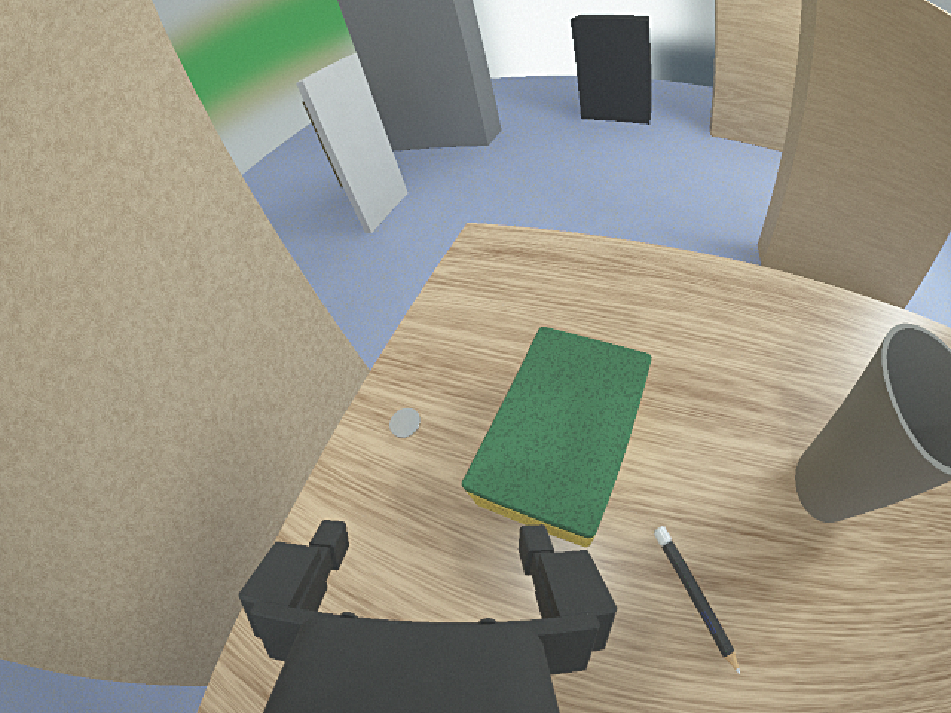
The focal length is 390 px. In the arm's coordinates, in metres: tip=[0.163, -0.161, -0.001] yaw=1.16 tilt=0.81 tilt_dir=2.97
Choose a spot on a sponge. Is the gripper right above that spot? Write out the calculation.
Sponge: at (560, 434)
Spot straight below the gripper: (471, 559)
Offset right in the image: about 0.055 m
Offset up in the image: about 0.054 m
Image right, in the arm's axes = (cos(yaw), sin(yaw)) = (cos(1.16), sin(1.16)) = (0.399, 0.917)
Image up, in the arm's axes = (-sin(yaw), cos(yaw)) = (-0.917, 0.399)
Move = offset right * image right + offset up * image up = 0.055 * (0.399, 0.917) + 0.054 * (-0.917, 0.399) = (-0.028, 0.072) m
New position = tip + move = (0.163, -0.161) + (-0.028, 0.072) = (0.135, -0.089) m
Distance to move = sqrt((-0.028)^2 + 0.072^2) = 0.077 m
Lined up (within 0.02 m)? 0.077 >= 0.02, so no
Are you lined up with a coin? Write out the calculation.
Coin: at (404, 422)
Spot straight below the gripper: (471, 559)
Offset right in the image: about -0.044 m
Offset up in the image: about 0.090 m
Image right, in the arm's axes = (cos(yaw), sin(yaw)) = (cos(1.16), sin(1.16)) = (0.399, 0.917)
Image up, in the arm's axes = (-sin(yaw), cos(yaw)) = (-0.917, 0.399)
Move = offset right * image right + offset up * image up = -0.044 * (0.399, 0.917) + 0.090 * (-0.917, 0.399) = (-0.100, -0.004) m
New position = tip + move = (0.163, -0.161) + (-0.100, -0.004) = (0.063, -0.165) m
Distance to move = sqrt((-0.100)^2 + (-0.004)^2) = 0.100 m
Lined up (within 0.02 m)? 0.100 >= 0.02, so no
